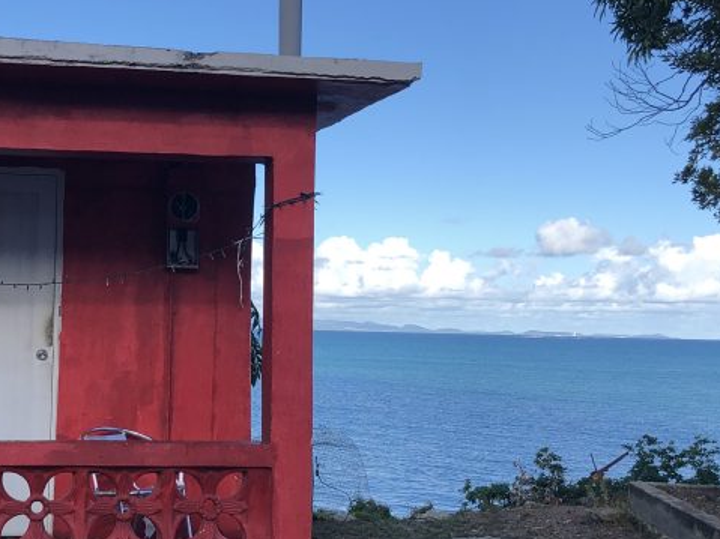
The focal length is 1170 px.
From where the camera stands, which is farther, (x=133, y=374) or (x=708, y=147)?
(x=708, y=147)

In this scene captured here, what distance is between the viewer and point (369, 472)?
30738mm

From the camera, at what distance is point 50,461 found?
5345 millimetres

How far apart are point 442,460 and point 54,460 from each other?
98.8 feet

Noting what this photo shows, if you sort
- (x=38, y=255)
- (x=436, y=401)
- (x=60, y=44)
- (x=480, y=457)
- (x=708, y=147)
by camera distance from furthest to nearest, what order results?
(x=436, y=401) > (x=480, y=457) > (x=708, y=147) > (x=38, y=255) > (x=60, y=44)

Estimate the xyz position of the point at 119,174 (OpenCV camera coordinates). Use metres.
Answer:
(-1.44, -0.57, 6.91)

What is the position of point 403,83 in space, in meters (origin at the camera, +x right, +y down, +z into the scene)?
(0.20, -0.88, 5.65)

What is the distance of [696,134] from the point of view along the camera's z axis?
34.5ft

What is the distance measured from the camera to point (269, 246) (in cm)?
568

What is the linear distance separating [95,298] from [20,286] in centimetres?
45

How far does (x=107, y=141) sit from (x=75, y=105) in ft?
0.74

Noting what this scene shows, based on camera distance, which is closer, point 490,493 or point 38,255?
point 38,255

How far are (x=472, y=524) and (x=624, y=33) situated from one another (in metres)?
5.27

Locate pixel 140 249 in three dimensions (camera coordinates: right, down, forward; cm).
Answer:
(-131, -12, 690)

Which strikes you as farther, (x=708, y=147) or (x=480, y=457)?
(x=480, y=457)

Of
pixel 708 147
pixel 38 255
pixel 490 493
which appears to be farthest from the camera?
pixel 490 493

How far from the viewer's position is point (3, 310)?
665 centimetres

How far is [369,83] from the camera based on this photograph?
559 centimetres

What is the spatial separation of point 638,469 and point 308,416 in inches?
435

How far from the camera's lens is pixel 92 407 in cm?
675

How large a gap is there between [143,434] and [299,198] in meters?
1.98

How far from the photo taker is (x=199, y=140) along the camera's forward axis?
5615 millimetres

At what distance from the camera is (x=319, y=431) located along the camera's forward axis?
10.9 meters
